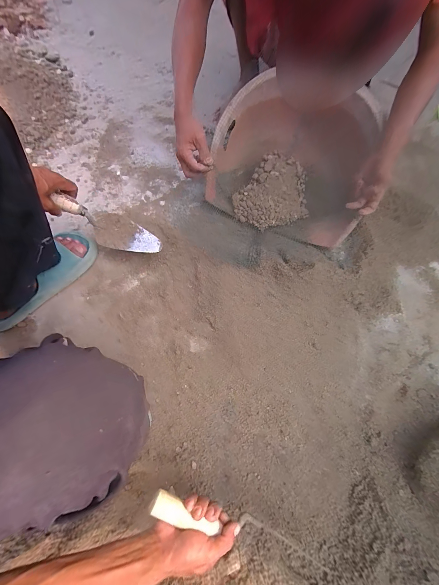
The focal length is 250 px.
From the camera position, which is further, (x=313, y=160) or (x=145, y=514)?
(x=313, y=160)

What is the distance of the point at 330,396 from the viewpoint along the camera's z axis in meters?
0.54

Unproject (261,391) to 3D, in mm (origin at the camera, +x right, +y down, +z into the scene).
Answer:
(92, 216, 538)

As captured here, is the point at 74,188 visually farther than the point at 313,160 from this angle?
No

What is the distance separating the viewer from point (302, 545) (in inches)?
17.85

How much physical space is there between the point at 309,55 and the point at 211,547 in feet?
3.28

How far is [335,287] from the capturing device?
57.3cm

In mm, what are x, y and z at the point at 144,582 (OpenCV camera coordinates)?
(-98, 381, 324)

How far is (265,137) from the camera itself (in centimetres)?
70.5

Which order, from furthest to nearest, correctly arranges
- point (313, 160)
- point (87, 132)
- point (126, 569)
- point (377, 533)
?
point (87, 132) → point (313, 160) → point (377, 533) → point (126, 569)

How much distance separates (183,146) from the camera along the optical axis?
535 mm

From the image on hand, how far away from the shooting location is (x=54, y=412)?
14.4cm

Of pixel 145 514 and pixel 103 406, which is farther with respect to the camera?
pixel 145 514

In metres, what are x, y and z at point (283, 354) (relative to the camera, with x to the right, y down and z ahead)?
(0.145, 0.141, 0.559)

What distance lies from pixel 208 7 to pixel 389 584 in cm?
109.2

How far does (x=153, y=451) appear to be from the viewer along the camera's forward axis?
0.50 meters

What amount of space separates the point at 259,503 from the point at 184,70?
2.841 ft

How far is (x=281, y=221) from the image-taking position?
2.107 ft

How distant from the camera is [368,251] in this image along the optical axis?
618mm

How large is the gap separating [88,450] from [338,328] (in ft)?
1.85

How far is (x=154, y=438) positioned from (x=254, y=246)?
18.83 inches

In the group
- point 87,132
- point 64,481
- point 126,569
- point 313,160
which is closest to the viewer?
point 64,481

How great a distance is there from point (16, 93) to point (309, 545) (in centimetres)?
135.4
